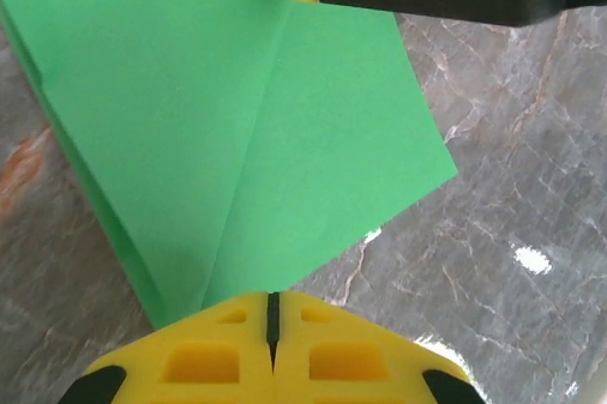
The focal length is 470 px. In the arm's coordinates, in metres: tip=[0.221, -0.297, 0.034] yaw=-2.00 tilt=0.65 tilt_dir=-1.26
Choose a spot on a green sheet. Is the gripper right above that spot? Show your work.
Green sheet: pixel (244, 128)
Going straight down, the gripper lands at: (226, 283)
Offset right in the picture ≈ 0.006 m
Offset up in the picture ≈ 0.038 m
Picture right, in the arm's axes = (cos(yaw), sin(yaw)) = (cos(-2.00), sin(-2.00)) = (-0.416, -0.909)
Picture up, in the arm's axes = (-sin(yaw), cos(yaw)) = (0.909, -0.416)
Move = offset right × picture right + offset up × picture up = 0.006 × (-0.416, -0.909) + 0.038 × (0.909, -0.416) = (0.032, -0.021) m
Goal = tip + move = (0.221, -0.297) + (0.032, -0.021) = (0.253, -0.318) m
Distance to move = √(0.032² + (-0.021)²) = 0.038 m
Lined up (within 0.02 m)? 0.038 ≥ 0.02, so no
